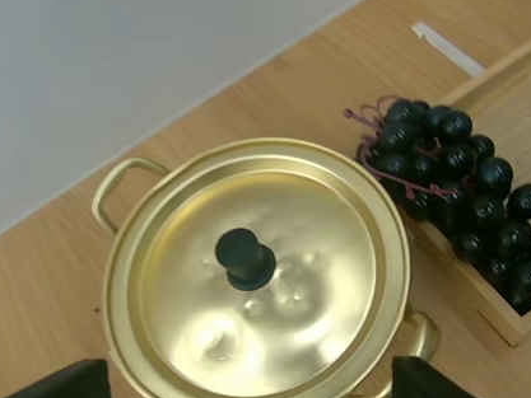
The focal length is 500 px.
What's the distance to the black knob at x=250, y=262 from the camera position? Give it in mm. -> 245
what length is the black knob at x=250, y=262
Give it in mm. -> 33
